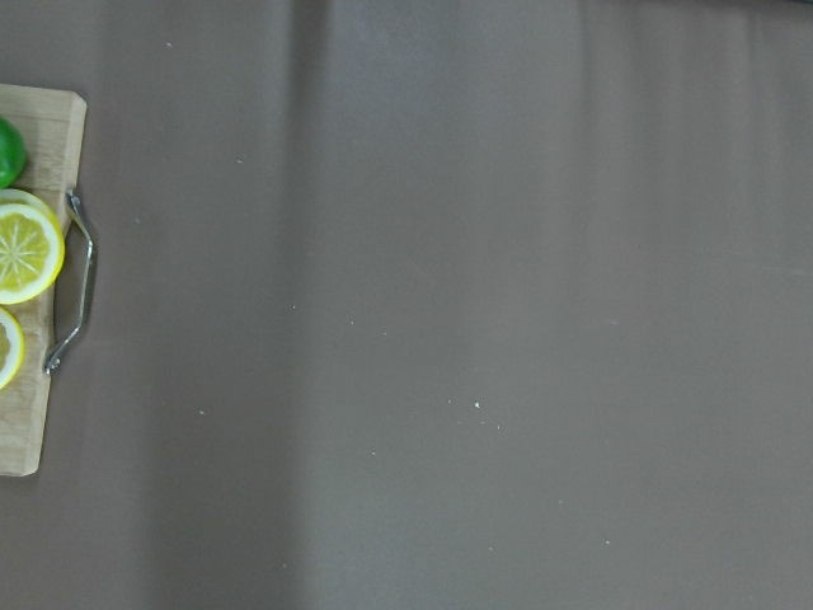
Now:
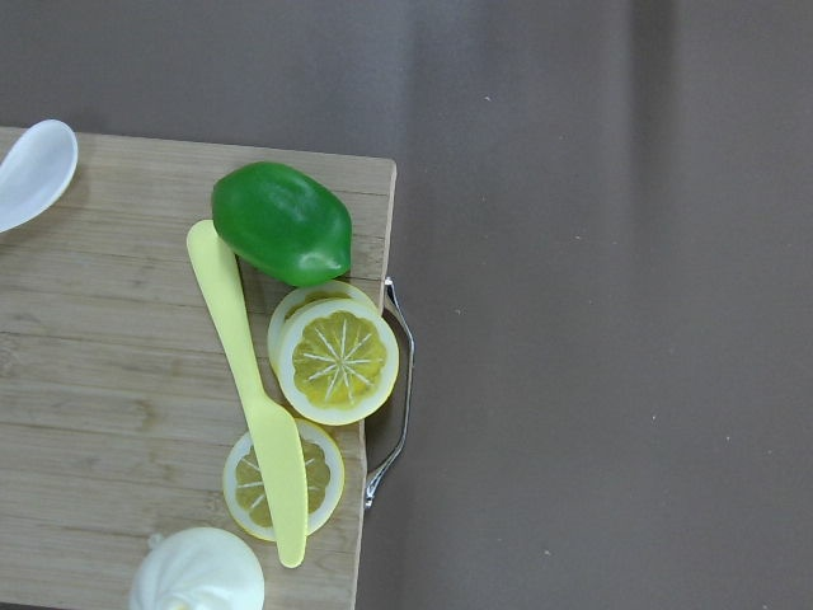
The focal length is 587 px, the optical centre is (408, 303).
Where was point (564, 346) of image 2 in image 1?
[223, 249]
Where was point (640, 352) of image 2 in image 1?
[285, 254]
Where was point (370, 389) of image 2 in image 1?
[36, 276]
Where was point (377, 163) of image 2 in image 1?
[60, 94]
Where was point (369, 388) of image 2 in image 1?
[35, 275]
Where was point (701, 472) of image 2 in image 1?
[329, 347]
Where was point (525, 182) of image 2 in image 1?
[197, 115]
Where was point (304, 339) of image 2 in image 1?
out of view
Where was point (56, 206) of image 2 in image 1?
out of view
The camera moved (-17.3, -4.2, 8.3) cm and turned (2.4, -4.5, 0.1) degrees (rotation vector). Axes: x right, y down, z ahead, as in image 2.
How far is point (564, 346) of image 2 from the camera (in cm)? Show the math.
Match in image 1: (223, 249)
Lens distortion: small
Corrected for the turn = (223, 249) rotated by (-2.4, 4.5, -0.1) degrees = (273, 275)
Parallax in x = 273 - 564 = -291 px
Pixels from centre = 273 - 408 = -135 px
Depth = (focal length · move right - pixels from centre · move ahead) / parallax = (587 · (-17.3) - (-135) · 8.3) / (-291) = (-10155.1 - (-1120.5)) / (-291) = -9034.6 / (-291) = 31.0 cm
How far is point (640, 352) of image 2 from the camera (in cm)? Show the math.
Match in image 1: (285, 254)
Lens distortion: small
Corrected for the turn = (285, 254) rotated by (-2.4, 4.5, -0.1) degrees = (333, 279)
Parallax in x = 333 - 640 = -307 px
Pixels from centre = 333 - 408 = -75 px
Depth = (focal length · move right - pixels from centre · move ahead) / parallax = (587 · (-17.3) - (-75) · 8.3) / (-307) = (-10155.1 - (-622.5)) / (-307) = -9532.6 / (-307) = 31.1 cm
